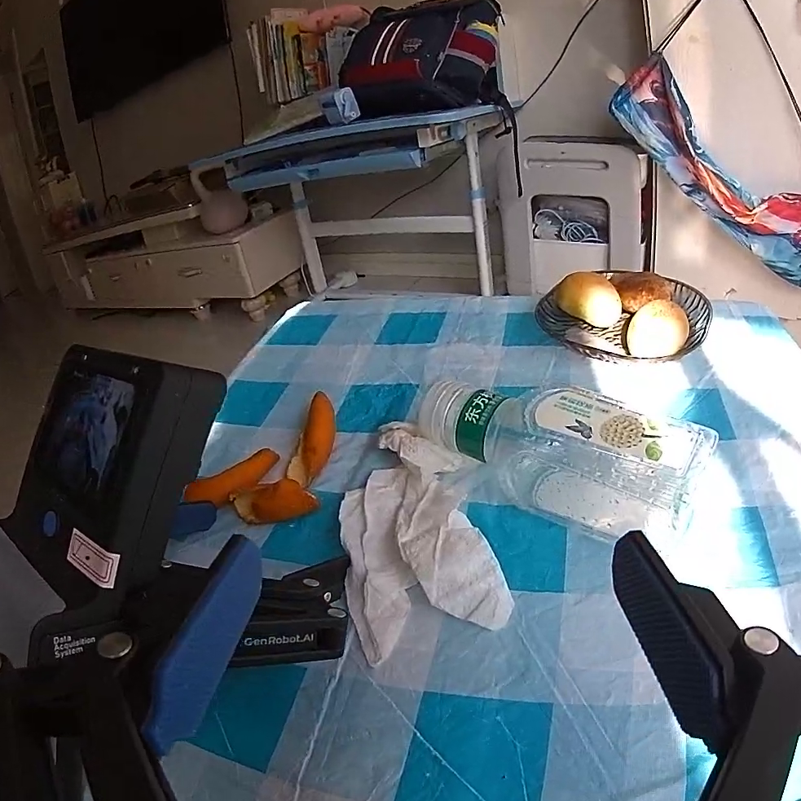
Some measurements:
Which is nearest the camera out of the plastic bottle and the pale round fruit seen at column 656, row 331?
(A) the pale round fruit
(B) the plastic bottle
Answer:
B
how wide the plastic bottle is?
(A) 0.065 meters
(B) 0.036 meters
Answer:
A
